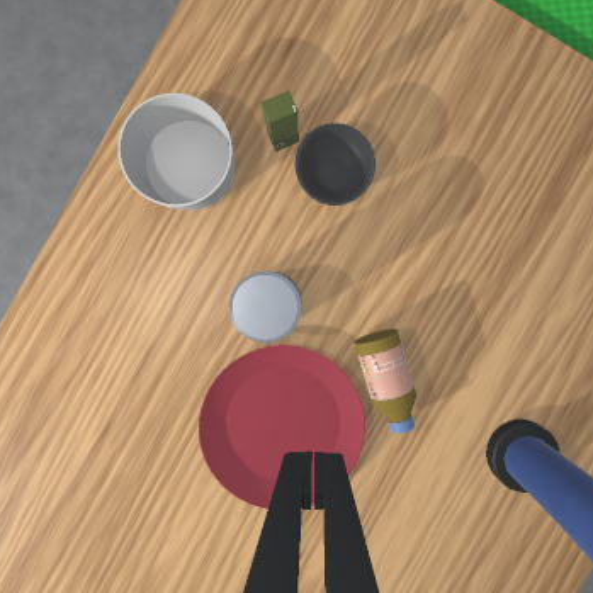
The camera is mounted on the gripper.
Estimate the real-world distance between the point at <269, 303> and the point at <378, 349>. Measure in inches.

5.7

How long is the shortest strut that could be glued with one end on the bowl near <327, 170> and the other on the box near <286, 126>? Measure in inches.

0.5

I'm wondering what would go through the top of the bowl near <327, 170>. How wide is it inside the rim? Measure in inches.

3.6

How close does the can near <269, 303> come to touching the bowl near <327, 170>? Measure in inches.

3.8

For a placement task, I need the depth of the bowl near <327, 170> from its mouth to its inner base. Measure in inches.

1.8

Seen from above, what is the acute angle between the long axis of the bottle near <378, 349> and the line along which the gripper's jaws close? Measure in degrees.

72

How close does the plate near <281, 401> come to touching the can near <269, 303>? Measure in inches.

0.7

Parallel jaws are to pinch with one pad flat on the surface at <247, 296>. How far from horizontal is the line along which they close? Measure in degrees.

89

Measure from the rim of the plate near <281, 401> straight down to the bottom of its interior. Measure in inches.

0.6

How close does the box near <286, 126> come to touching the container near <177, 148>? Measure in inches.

1.7

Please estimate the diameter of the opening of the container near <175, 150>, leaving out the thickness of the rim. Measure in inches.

4.7

